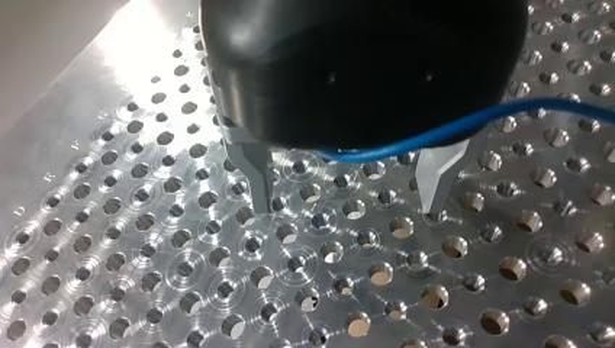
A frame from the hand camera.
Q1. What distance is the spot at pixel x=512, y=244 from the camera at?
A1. It's about 15.8 centimeters away.

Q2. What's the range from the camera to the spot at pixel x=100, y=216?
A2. Its depth is about 19.6 centimeters.

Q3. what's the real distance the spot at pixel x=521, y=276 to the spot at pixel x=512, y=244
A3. Looks like 1.2 centimeters.

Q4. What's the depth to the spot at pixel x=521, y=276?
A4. 15.2 centimeters or so.

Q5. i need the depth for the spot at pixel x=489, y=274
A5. Roughly 15.3 centimeters from the viewpoint.

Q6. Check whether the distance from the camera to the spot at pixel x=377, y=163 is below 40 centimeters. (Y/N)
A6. Y

